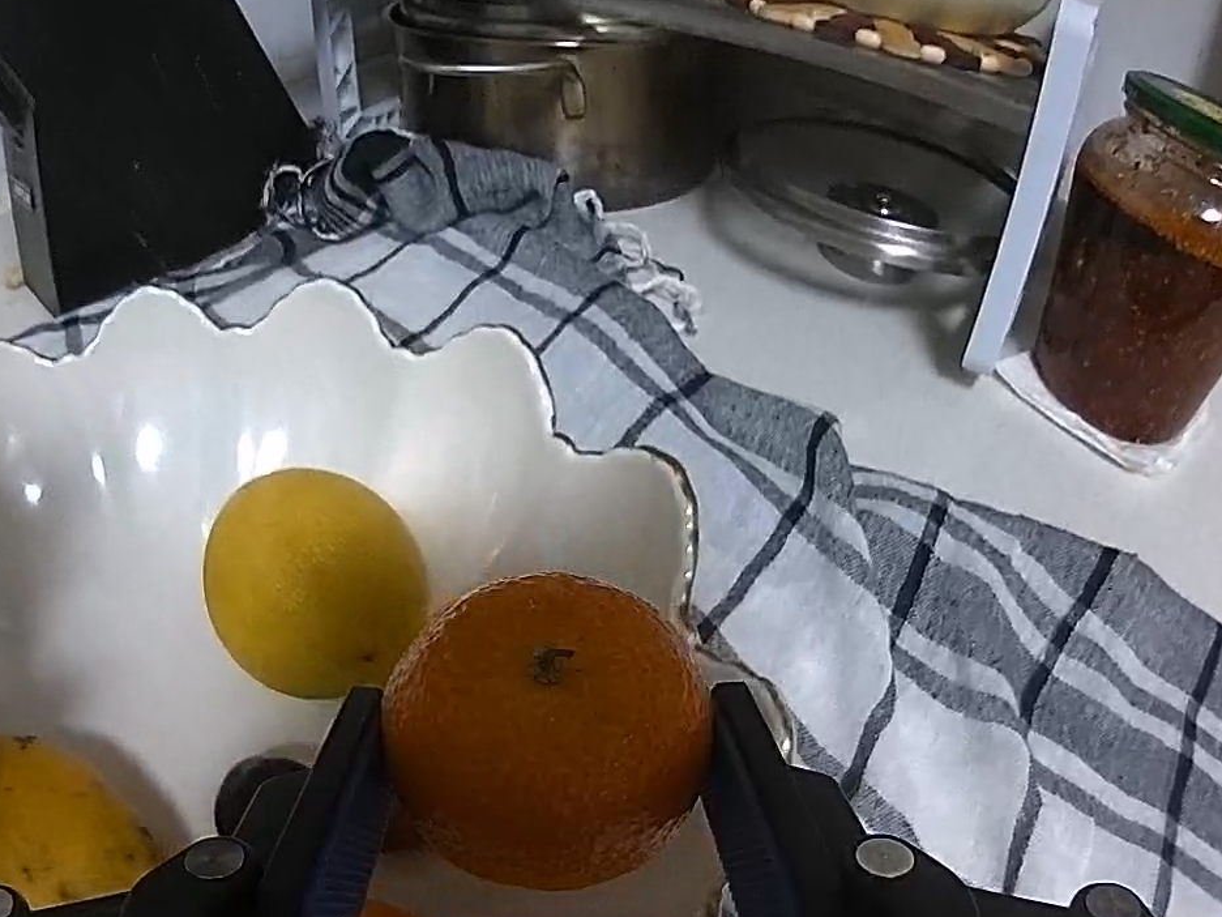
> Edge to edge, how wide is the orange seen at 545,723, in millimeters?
About 44 millimeters
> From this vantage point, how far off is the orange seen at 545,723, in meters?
About 0.10 meters
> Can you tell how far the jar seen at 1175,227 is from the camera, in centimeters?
About 22 centimeters
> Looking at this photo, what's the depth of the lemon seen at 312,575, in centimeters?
About 18 centimeters
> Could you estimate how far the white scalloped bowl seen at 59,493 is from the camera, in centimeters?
About 23 centimeters
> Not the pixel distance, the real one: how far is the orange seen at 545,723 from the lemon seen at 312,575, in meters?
About 0.09 meters
